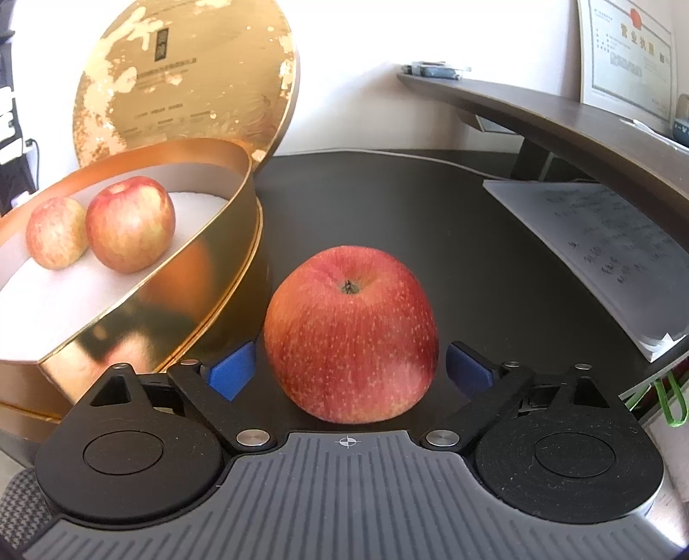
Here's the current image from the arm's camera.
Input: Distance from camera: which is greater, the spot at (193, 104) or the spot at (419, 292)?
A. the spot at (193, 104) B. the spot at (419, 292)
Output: A.
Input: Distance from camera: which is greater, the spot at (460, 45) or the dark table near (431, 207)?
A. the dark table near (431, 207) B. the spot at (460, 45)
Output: B.
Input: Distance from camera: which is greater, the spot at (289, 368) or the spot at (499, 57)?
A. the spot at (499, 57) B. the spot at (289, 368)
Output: A.
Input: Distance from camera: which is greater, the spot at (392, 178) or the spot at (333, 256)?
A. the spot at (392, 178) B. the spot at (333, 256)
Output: A.
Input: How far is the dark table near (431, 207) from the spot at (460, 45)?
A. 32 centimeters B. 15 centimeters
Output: A.
